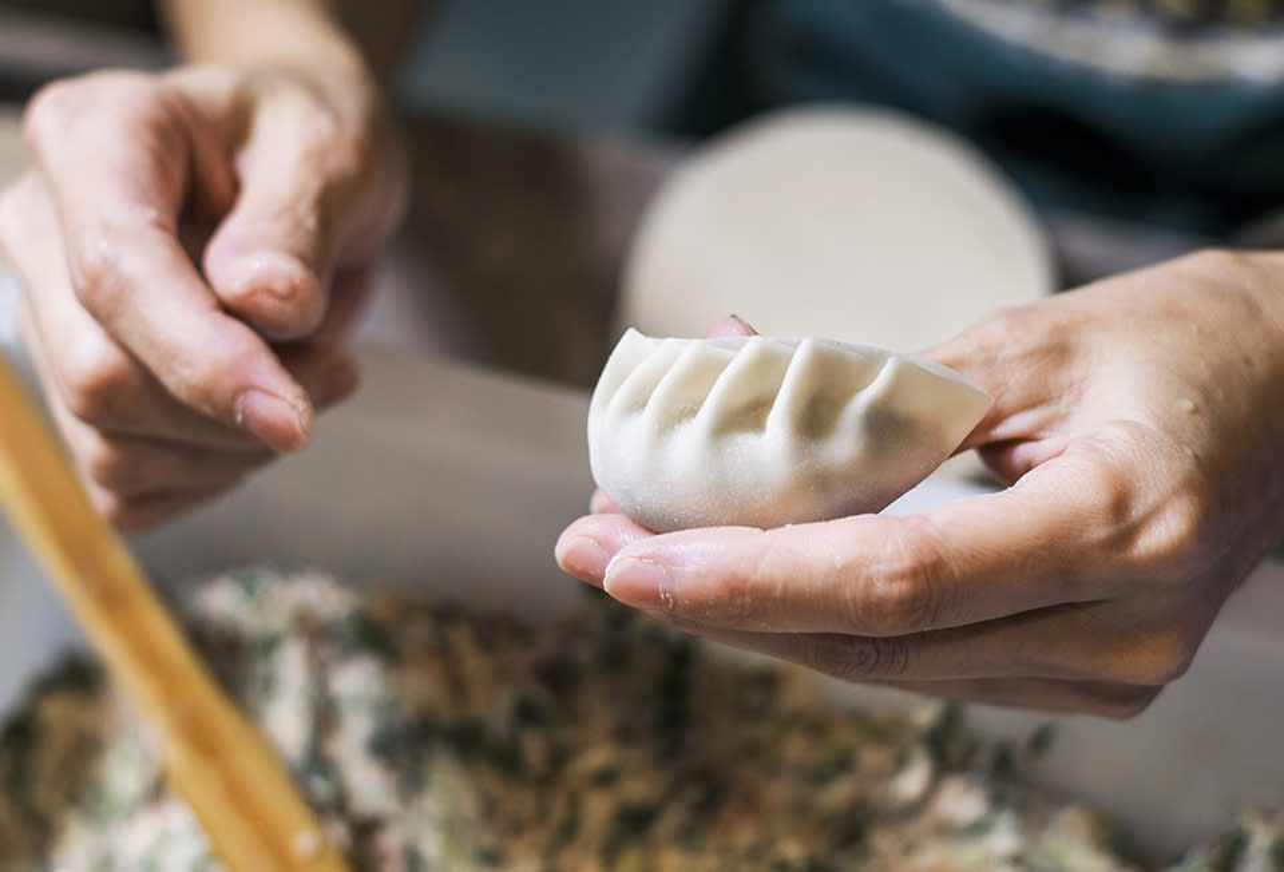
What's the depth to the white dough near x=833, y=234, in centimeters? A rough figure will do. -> 38 centimeters
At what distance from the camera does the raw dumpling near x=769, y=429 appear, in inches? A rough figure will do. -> 9 inches
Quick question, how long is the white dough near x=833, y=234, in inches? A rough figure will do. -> 4 inches
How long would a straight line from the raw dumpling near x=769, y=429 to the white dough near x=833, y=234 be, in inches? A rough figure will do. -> 7 inches
